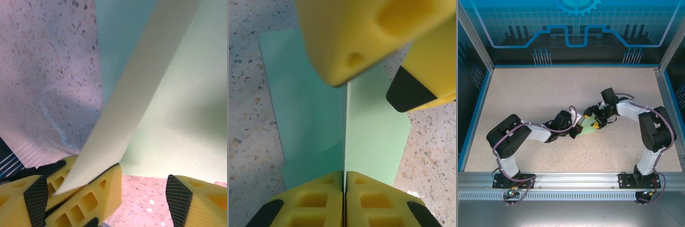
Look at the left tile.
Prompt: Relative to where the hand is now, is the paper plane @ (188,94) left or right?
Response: right

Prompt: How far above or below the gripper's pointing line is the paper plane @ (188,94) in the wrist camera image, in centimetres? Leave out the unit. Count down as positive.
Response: -4.1

